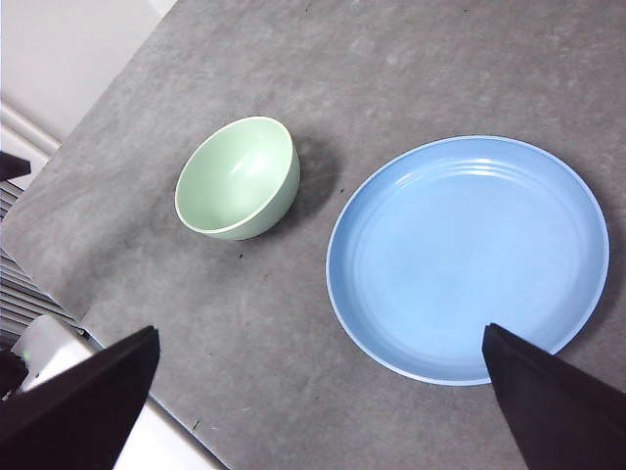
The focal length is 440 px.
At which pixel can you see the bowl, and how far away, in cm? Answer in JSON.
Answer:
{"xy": [240, 176], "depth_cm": 49.1}

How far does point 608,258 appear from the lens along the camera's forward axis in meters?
0.300

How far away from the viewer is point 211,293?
1.425ft

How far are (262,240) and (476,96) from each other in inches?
9.60

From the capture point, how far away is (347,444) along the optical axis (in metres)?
0.315

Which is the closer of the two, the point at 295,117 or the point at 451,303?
the point at 451,303

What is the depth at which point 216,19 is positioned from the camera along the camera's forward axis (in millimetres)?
693

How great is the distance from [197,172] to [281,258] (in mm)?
143

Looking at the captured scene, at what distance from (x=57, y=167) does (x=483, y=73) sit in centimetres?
62.7

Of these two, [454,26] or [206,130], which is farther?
[206,130]

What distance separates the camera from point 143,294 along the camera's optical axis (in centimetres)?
47.5

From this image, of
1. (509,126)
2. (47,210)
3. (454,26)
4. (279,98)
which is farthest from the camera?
(47,210)

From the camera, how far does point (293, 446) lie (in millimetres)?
330

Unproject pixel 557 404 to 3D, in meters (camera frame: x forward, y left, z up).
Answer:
(0.090, -0.048, -0.035)

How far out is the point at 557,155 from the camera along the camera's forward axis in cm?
34.9

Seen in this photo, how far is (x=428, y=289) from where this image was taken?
34.1cm

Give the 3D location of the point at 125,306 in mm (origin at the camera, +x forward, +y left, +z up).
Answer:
(478, 210, -79)

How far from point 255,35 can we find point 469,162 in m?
0.399

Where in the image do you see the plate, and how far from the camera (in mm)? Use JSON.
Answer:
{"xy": [469, 257], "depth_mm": 340}
